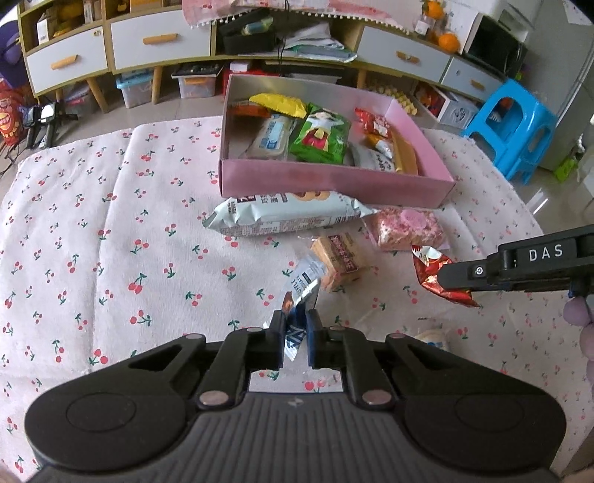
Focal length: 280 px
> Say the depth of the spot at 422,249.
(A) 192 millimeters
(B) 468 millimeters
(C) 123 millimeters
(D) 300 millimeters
A
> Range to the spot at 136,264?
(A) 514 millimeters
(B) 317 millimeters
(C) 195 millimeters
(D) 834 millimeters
C
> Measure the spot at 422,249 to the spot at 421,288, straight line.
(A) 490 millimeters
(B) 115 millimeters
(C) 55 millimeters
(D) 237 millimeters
C
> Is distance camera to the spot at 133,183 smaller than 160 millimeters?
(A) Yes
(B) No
B
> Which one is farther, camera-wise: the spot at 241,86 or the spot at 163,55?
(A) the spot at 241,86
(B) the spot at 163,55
B
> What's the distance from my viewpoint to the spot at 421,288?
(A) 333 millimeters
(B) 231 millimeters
B
